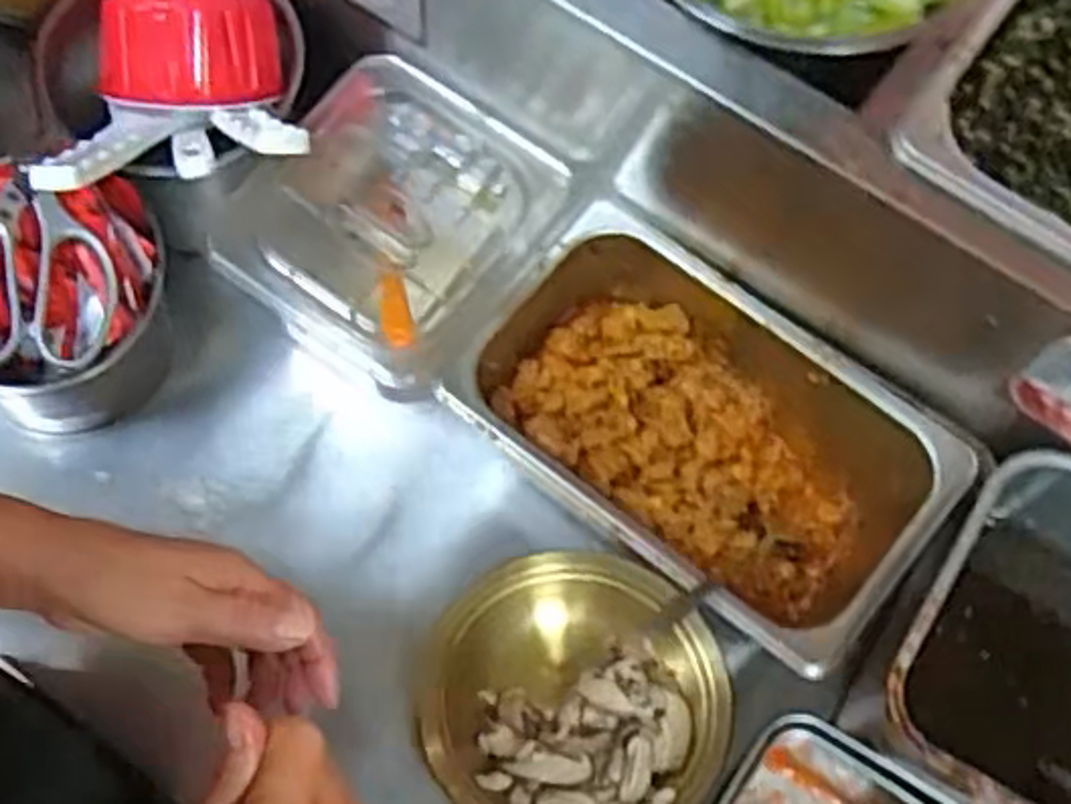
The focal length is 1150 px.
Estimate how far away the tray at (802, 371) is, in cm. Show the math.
Edge pixels: (512, 285), (909, 572)
True size: about 28.7 cm
Size in the image = sqrt((909 - 512)^2 + (572 - 285)^2) = 490 px
Distance = focal length * true size / size in the image = 1150 * 28.7 / 490 = 67.4 cm
